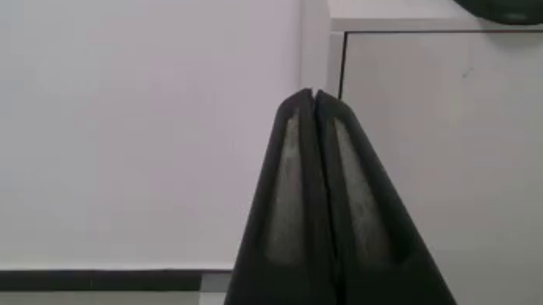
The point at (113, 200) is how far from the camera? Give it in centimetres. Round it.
approx. 75 cm
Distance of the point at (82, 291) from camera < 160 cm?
yep
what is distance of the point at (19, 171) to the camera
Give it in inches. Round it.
approx. 28 in
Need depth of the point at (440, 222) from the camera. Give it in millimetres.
approx. 408 mm
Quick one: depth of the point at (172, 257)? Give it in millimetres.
approx. 844 mm
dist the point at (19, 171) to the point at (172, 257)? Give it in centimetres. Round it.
approx. 27 cm
